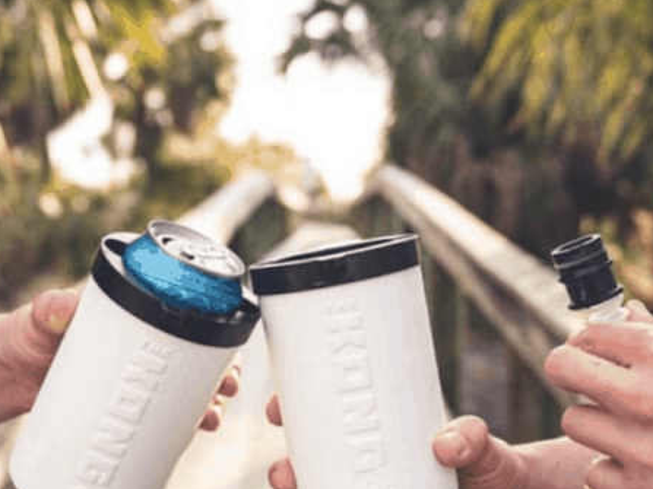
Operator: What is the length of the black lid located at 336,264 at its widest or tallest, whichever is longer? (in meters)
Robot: 0.077 m
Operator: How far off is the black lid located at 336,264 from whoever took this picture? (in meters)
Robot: 0.503 m
